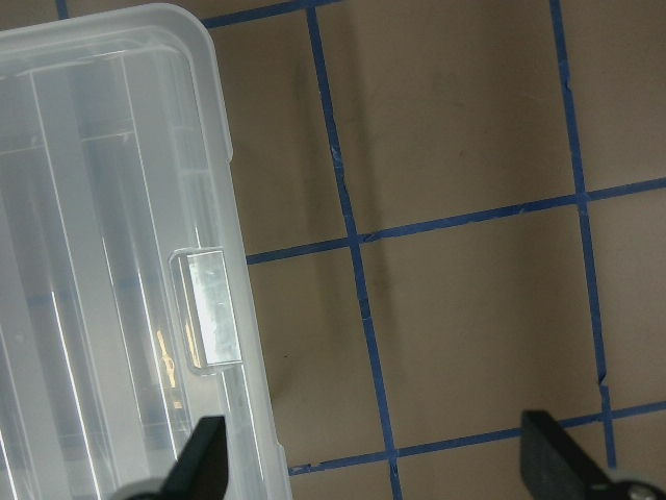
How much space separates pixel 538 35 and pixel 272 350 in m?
0.42

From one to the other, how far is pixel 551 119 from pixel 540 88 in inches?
1.28

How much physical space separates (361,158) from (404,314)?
0.17 m

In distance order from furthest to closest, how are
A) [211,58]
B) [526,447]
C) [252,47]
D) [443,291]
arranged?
[443,291] → [252,47] → [211,58] → [526,447]

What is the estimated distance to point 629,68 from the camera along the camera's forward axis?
1.563 ft

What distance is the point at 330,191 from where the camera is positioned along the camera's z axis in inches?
19.40

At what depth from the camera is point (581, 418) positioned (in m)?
0.53

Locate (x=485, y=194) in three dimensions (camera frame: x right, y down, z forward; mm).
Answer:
(154, -59, 493)

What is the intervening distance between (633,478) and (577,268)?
25.1 centimetres

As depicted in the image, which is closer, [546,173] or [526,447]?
[526,447]

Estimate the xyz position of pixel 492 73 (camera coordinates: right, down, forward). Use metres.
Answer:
(0.157, -0.176, 0.478)

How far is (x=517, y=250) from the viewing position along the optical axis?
1.643 ft

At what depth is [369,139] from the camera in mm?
486

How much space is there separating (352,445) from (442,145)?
33.4 centimetres

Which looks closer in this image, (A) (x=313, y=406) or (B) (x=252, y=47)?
(B) (x=252, y=47)

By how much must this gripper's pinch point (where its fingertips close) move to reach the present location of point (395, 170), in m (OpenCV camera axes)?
(0.050, -0.140, 0.330)

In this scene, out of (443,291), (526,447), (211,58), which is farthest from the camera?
(443,291)

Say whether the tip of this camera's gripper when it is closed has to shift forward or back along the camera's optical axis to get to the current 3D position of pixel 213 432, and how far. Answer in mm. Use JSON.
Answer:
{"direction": "back", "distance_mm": 26}

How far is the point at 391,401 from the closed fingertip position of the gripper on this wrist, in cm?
38.0

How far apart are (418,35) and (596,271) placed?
0.991 feet

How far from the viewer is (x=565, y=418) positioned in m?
0.53

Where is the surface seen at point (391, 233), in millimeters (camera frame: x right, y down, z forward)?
(59, -18, 499)

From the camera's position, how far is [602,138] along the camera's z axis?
0.48 metres

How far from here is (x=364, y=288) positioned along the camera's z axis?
50.6 centimetres

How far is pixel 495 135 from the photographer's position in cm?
48.6

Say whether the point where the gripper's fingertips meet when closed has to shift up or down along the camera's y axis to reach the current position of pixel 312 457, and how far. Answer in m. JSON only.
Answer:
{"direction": "down", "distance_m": 0.169}

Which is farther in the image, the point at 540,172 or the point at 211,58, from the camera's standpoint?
the point at 540,172
